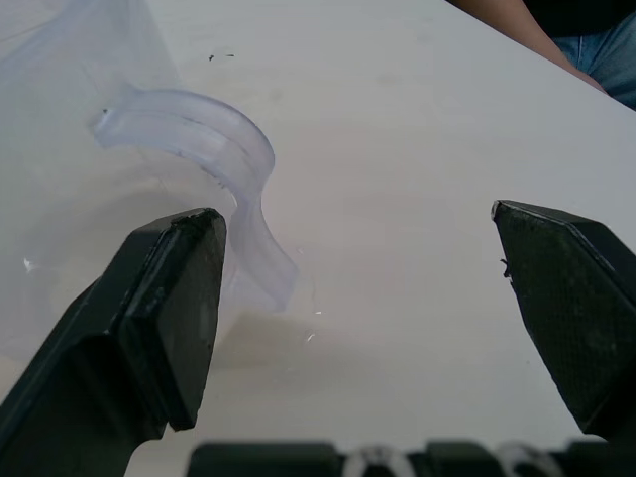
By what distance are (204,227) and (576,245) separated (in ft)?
0.23

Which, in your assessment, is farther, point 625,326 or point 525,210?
point 525,210

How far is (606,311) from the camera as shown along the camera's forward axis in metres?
0.06

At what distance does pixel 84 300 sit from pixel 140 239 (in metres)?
0.01

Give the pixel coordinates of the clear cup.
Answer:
(89,188)

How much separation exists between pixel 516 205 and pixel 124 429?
90 millimetres

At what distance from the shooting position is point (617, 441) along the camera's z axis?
60 millimetres

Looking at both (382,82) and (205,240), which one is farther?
(382,82)

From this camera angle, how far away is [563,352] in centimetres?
7.1

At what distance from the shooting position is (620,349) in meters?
0.06

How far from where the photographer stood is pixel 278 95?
0.21 meters

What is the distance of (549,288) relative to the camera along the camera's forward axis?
2.94 inches

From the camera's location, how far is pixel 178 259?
67 mm

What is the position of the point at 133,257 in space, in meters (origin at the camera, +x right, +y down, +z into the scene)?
(-0.030, 0.003, 0.065)

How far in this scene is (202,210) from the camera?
0.304 feet

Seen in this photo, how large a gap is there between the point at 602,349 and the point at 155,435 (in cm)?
7.3

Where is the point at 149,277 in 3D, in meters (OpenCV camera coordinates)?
(-0.026, 0.006, 0.061)

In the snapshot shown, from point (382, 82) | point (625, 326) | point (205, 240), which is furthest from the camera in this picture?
point (382, 82)
